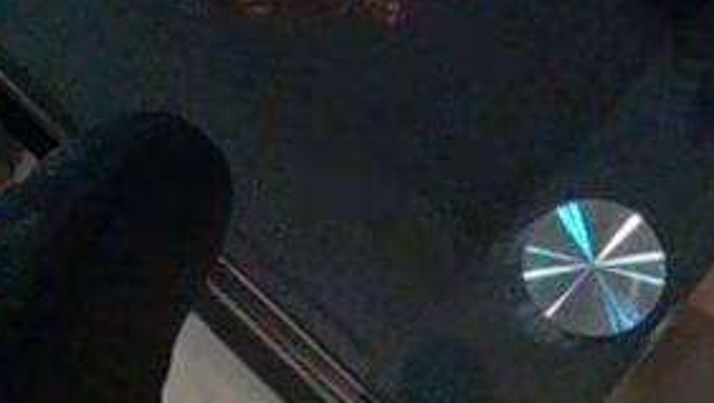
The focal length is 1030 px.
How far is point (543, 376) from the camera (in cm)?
19.6
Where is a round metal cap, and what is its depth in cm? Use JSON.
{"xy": [591, 267], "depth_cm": 20.4}
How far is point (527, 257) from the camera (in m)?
0.206
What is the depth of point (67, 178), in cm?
7.7
